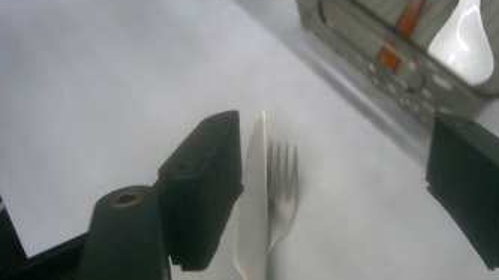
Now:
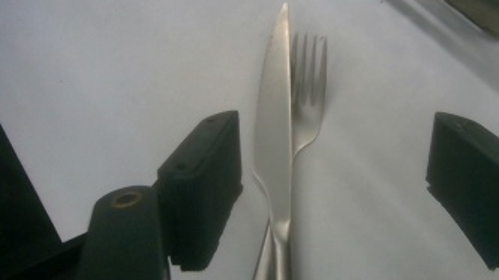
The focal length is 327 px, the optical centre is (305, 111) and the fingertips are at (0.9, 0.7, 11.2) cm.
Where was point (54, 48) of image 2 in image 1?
[59, 140]
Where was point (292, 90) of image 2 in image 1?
[269, 187]
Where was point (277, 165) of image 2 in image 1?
[255, 259]
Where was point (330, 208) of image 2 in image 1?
out of view
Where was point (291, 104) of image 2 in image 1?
[267, 198]
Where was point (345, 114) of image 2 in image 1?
[317, 209]
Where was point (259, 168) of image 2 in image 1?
[238, 262]
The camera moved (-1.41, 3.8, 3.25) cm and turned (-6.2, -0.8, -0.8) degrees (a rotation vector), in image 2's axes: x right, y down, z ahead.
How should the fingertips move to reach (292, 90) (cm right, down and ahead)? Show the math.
Same point in image 1: (269, 187)
Lens distortion: small
Corrected for the turn = (269, 187) rotated by (6.2, 0.8, 0.8) degrees = (273, 150)
Parallax in y = 150 - 90 = 60 px
Pixels from centre = 150 - 111 = 39 px
Depth = (focal length * move down - pixels from centre * move ahead) / parallax = (327 * 3.8 - 39 * 3.25) / 60 = (1242.6 - 126.75) / 60 = 1115.85 / 60 = 18.6 cm
Right of the camera = (x - centre x) * depth / focal length = (292 - 305) * 18.6 / 327 = -0.7 cm
Down from the camera = (y - centre y) * depth / focal length = (90 - 111) * 18.6 / 327 = -1.2 cm
From the fingertips = (right, down, depth) - fingertips = (-0.7, -1.2, 18.6) - (0.9, 0.7, 11.2) = (-1.6, -1.9, 7.4) cm
Between the fingers? no
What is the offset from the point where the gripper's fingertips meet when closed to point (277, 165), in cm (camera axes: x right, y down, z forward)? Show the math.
Same point in image 1: (255, 259)
Lens distortion: small
Corrected for the turn = (255, 259) rotated by (6.2, 0.8, 0.8) degrees = (260, 217)
Parallax in y = 217 - 165 = 52 px
Pixels from centre = 217 - 111 = 106 px
Depth = (focal length * move down - pixels from centre * move ahead) / parallax = (327 * 3.8 - 106 * 3.25) / 52 = (1242.6 - 344.5) / 52 = 898.1 / 52 = 17.3 cm
Right of the camera = (x - centre x) * depth / focal length = (277 - 305) * 17.3 / 327 = -1.5 cm
Down from the camera = (y - centre y) * depth / focal length = (165 - 111) * 17.3 / 327 = 2.9 cm
From the fingertips = (right, down, depth) - fingertips = (-1.5, 2.9, 17.3) - (0.9, 0.7, 11.2) = (-2.4, 2.2, 6.1) cm
Between the fingers? no
